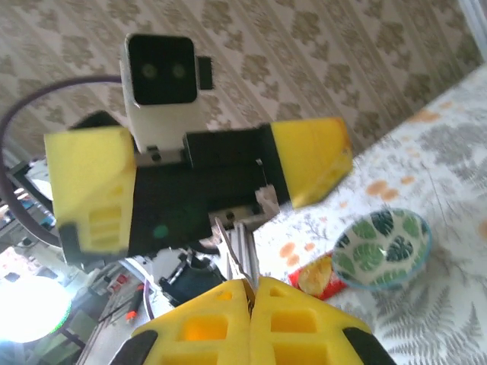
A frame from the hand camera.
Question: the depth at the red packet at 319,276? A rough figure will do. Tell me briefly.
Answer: Somewhere near 44 cm.

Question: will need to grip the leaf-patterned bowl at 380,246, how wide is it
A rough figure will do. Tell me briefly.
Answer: Best guess: 12 cm.

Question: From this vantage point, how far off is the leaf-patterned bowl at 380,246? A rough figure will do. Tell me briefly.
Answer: That's 40 cm.

